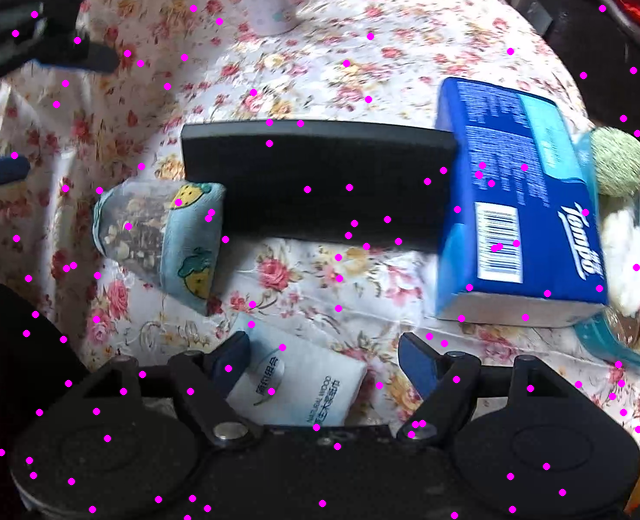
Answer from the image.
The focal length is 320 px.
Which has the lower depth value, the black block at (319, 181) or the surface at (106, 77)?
the black block at (319, 181)
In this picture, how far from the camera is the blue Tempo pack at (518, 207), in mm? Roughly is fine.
136 mm
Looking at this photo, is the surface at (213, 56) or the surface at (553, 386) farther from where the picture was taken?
the surface at (213, 56)
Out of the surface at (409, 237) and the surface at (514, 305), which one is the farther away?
the surface at (409, 237)
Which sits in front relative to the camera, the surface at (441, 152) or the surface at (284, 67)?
the surface at (441, 152)
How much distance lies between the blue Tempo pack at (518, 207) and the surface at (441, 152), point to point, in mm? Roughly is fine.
49 mm
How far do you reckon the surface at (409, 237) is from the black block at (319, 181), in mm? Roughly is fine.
62 mm
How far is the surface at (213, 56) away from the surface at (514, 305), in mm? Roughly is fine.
385 mm
